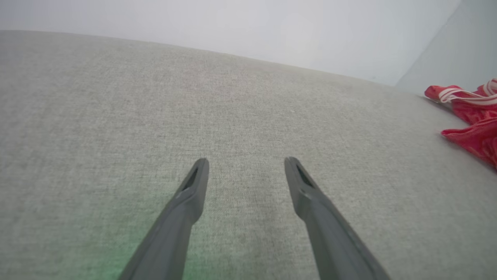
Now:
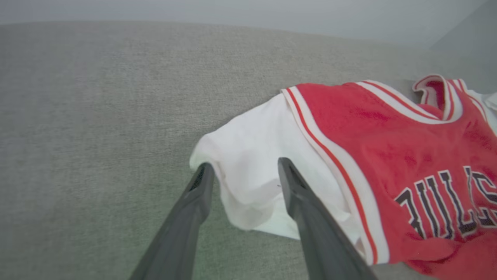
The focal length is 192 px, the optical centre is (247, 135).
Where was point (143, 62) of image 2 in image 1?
[103, 39]
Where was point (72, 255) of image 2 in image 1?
out of view
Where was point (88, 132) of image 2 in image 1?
[37, 67]
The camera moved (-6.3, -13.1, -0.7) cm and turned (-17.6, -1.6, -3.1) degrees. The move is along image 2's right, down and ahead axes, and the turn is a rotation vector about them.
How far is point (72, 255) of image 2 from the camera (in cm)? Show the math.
In image 1: out of view, so can't triangulate
Depth by eye ≈ 12.2 cm
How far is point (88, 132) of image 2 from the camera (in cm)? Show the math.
In image 1: (37, 67)
Lens distortion: too large to triangulate
Depth by eye ≈ 16.3 cm
